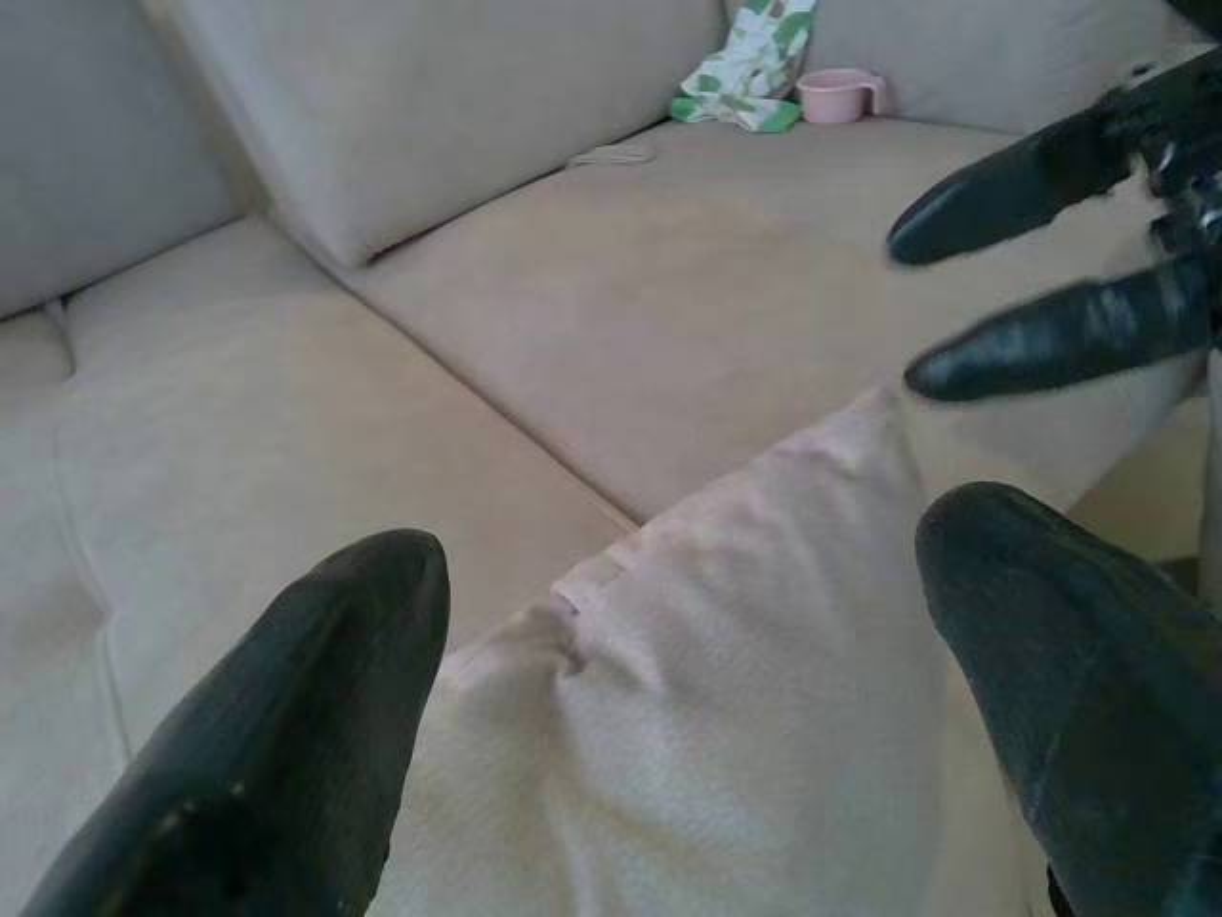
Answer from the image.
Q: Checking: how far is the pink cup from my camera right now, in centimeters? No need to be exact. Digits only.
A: 82
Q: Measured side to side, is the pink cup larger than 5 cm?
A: yes
